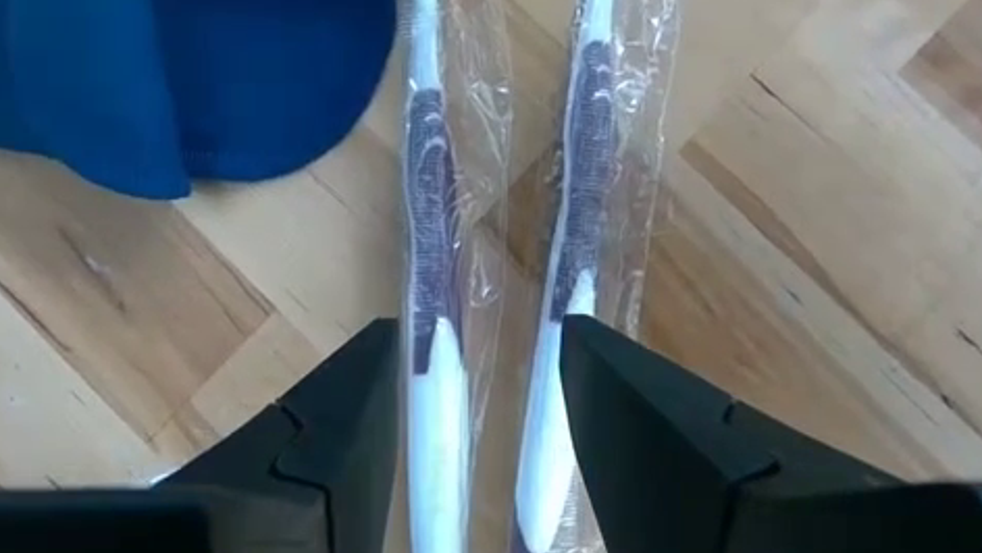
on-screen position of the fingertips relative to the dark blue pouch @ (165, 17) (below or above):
below
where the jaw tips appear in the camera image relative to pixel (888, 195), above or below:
below
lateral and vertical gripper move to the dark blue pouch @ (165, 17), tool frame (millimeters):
left by 69 / up by 46
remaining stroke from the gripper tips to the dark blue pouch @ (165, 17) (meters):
0.059
